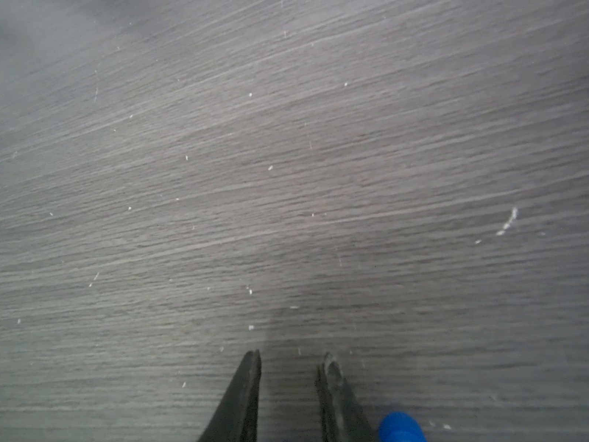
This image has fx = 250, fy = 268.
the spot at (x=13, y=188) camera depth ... 18.9 cm.
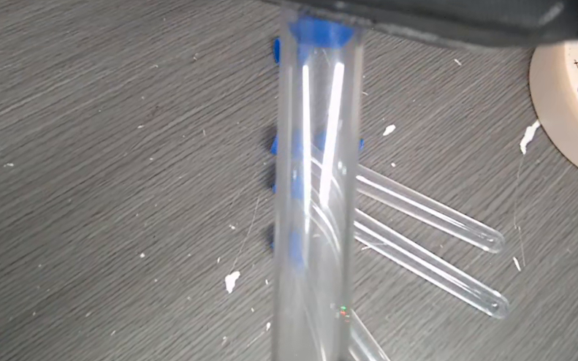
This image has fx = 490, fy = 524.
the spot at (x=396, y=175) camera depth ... 32.1 cm.
